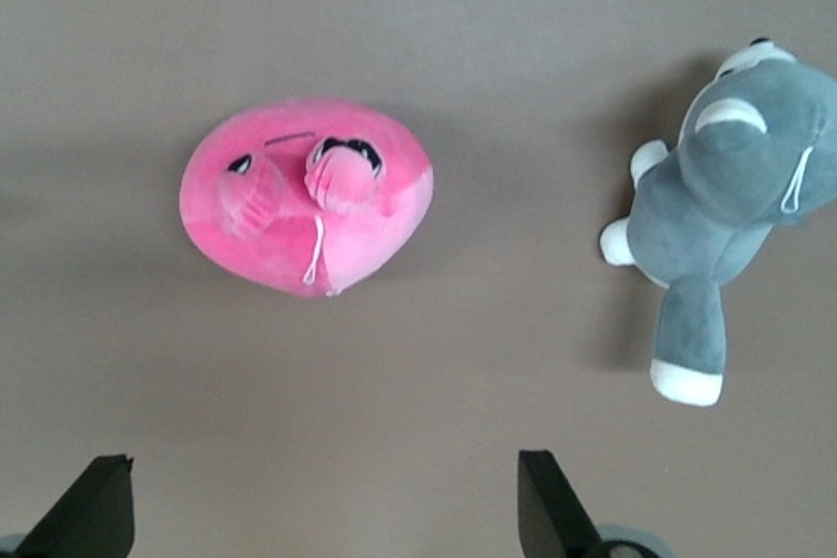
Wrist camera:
Edge to edge, the pink toy near (310, 196) spans 17.1 cm.
Relative to the camera, the husky near (738, 198) sits at a depth of 44.6 cm.
In this image, the depth of the pink toy near (310, 196) is roughly 41.8 cm.
